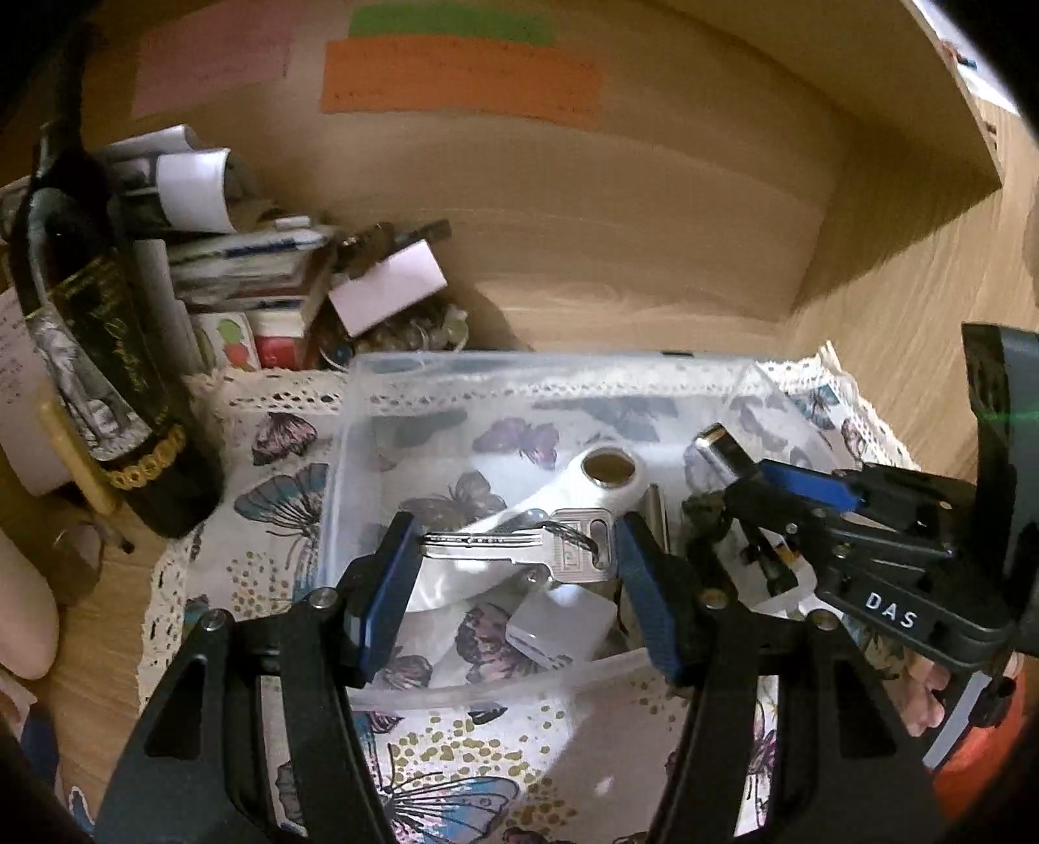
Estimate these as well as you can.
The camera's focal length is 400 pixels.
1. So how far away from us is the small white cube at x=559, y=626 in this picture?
That's 14 centimeters.
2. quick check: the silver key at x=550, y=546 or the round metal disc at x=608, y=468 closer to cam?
The silver key.
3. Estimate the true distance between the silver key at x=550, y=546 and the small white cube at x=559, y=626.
roughly 5 centimeters
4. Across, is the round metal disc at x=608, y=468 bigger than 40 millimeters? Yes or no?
No.
